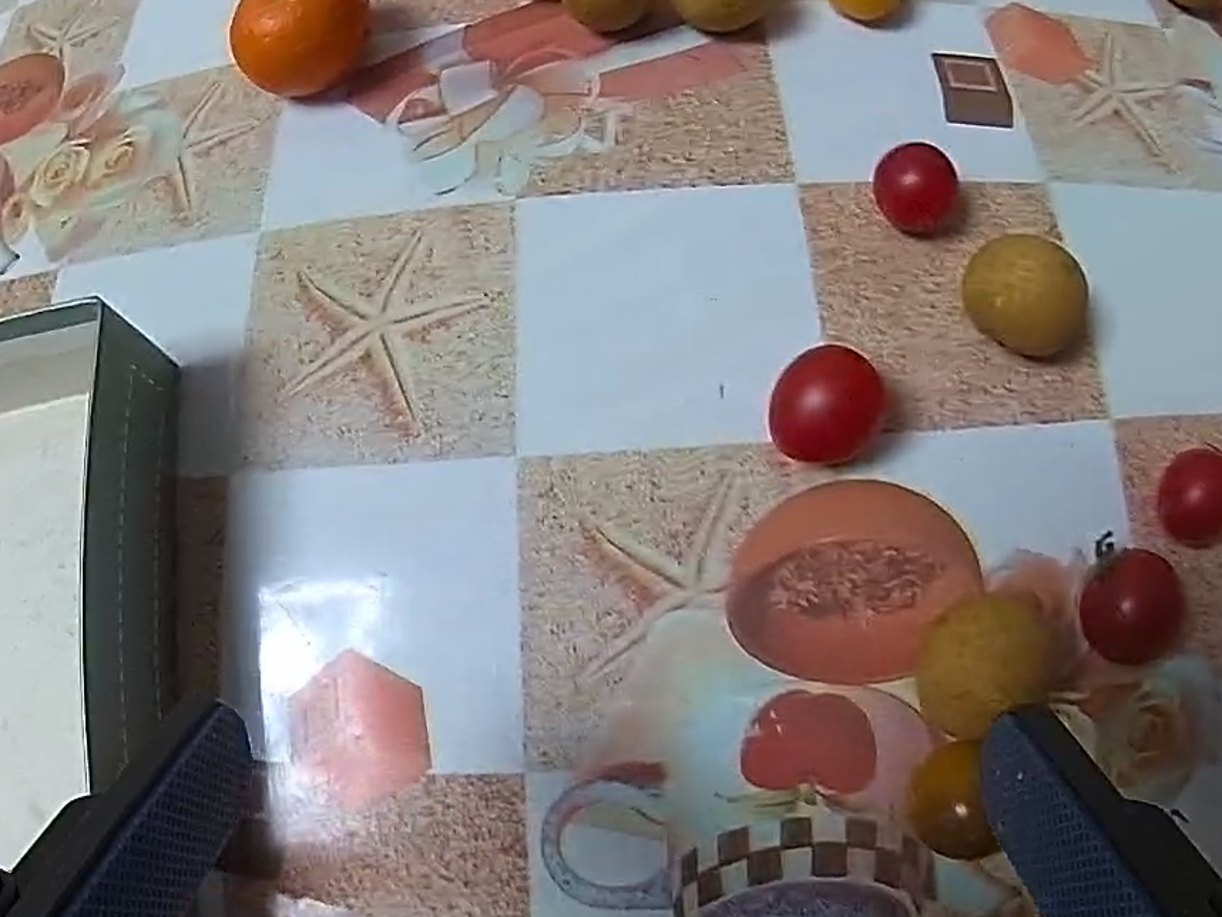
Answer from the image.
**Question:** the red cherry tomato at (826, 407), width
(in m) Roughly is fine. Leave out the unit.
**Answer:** 0.02

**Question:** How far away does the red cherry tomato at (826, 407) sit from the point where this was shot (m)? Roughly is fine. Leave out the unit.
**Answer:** 0.16

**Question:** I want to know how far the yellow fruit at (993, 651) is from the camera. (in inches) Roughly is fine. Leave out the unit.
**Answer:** 6

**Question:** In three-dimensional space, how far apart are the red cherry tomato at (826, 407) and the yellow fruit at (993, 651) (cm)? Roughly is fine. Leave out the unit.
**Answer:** 5

